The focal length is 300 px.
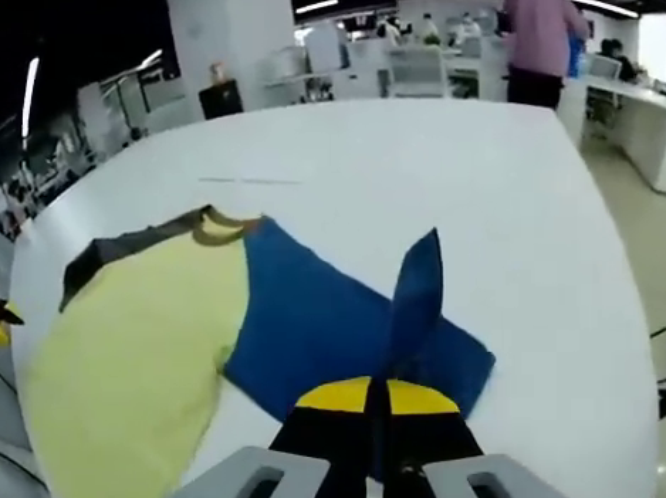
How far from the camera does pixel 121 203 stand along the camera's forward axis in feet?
2.092

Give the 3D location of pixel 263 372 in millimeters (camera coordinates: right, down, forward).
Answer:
(-55, 94, 212)

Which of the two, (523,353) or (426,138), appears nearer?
(523,353)

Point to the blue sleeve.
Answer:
(416, 301)

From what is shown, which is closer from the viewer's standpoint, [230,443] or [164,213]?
[230,443]

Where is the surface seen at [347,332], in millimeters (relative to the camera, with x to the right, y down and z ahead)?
(10, 66, 229)

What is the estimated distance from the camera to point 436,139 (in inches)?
20.48

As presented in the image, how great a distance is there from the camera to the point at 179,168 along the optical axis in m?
0.726

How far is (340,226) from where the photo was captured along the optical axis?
0.353 m

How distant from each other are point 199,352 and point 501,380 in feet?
0.760

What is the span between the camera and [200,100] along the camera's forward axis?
250.9 cm

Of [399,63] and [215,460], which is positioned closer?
[215,460]

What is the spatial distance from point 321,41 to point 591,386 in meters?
2.705

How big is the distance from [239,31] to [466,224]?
312.6 cm

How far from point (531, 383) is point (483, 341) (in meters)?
0.050

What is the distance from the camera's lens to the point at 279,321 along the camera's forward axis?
9.88 inches

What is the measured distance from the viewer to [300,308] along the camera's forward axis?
258 millimetres

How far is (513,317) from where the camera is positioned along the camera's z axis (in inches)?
7.96
